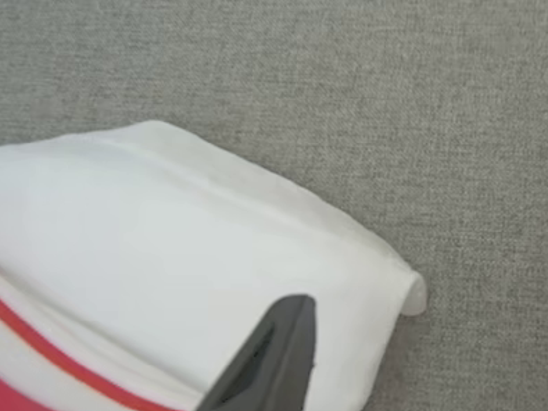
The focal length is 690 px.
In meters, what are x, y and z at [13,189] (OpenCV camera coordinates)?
(-0.061, -0.004, 0.190)

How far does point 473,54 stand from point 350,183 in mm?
50

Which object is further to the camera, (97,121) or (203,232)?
(97,121)

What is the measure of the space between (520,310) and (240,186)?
75mm

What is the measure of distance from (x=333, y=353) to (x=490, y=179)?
5.9 centimetres

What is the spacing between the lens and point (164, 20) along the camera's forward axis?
0.227 m

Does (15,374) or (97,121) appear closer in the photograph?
(15,374)

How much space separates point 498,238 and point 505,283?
0.039 feet

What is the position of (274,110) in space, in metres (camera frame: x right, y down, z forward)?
(0.001, -0.026, 0.198)

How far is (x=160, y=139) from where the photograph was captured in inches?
7.56

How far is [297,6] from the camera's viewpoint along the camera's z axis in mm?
211

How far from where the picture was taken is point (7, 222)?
0.187m

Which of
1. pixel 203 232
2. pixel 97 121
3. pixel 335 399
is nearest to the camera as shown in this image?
pixel 335 399

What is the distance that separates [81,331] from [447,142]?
9.9 cm

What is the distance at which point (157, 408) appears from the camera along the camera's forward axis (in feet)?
0.518

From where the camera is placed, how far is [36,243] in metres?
0.184

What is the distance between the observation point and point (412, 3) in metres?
0.197

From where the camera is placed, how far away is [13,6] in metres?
0.251

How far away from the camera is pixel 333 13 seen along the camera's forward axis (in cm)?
20.5

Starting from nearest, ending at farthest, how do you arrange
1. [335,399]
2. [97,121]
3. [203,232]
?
[335,399] < [203,232] < [97,121]

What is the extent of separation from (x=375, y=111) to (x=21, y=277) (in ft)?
0.313

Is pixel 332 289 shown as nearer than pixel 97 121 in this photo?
Yes

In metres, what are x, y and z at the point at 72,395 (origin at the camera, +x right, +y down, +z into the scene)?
(-0.042, 0.042, 0.164)
